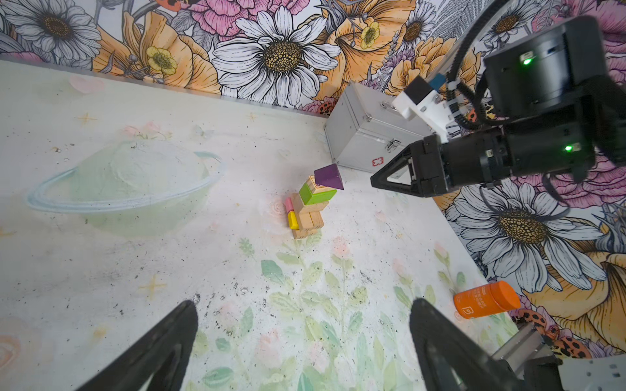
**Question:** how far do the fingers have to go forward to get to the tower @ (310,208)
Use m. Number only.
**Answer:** 0.295

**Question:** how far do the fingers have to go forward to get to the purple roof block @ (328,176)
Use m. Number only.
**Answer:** 0.285

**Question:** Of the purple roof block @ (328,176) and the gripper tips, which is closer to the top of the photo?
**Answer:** the purple roof block @ (328,176)

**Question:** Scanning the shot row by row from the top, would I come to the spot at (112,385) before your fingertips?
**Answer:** no

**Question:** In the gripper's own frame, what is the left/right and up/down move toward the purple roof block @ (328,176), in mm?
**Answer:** right 43 / down 65

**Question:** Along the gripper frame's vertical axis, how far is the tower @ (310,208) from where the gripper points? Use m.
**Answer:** down 0.130

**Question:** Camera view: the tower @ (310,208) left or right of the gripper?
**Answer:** right

